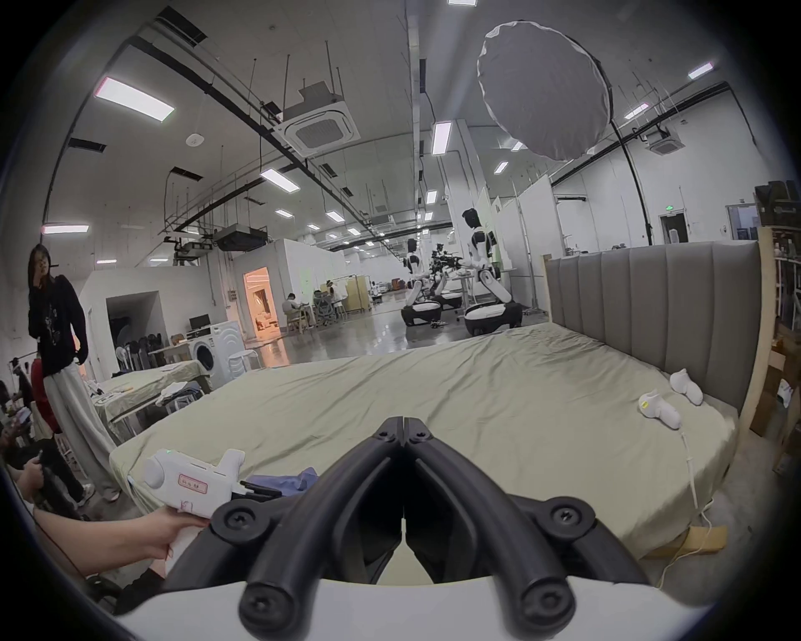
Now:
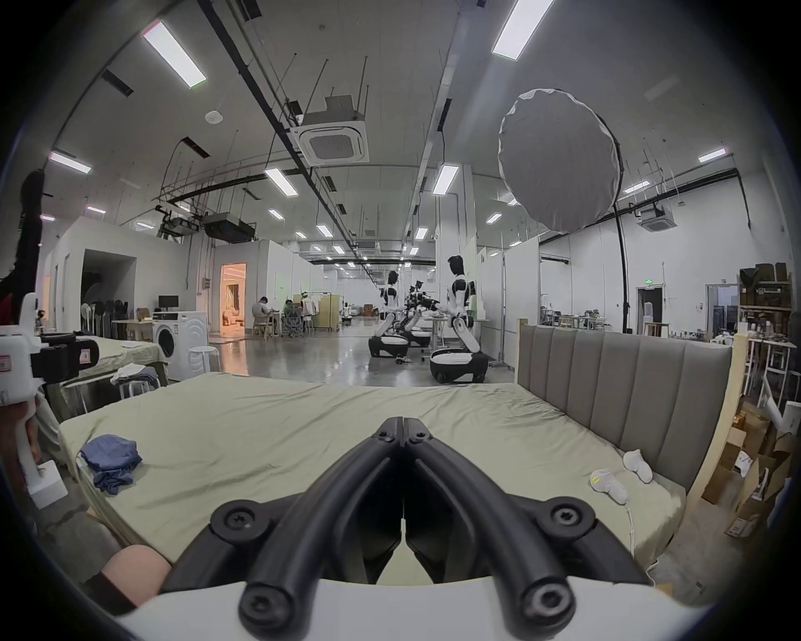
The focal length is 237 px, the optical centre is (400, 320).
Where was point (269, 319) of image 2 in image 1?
[301, 313]
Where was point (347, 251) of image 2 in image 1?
[362, 231]
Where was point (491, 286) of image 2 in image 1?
[511, 234]
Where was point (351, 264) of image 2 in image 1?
[369, 243]
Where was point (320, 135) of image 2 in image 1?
[305, 126]
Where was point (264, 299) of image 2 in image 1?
[292, 296]
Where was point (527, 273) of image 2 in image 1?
[544, 213]
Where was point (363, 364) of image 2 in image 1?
[400, 335]
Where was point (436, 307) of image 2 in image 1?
[460, 264]
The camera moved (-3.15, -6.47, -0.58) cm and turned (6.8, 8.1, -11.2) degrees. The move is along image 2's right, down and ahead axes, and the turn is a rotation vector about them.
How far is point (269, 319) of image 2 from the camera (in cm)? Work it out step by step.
In image 1: (301, 313)
Lens distortion: too large to triangulate
Depth ≈ 633.9 cm
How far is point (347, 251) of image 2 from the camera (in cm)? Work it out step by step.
In image 1: (362, 231)
Lens distortion: small
Without the rotation = (362, 231) rotated by (-6.8, -8.1, 11.2) degrees = (344, 251)
Shift in x = 344 − 347 = -3 px, too small to triangulate
Depth ≈ 864.4 cm
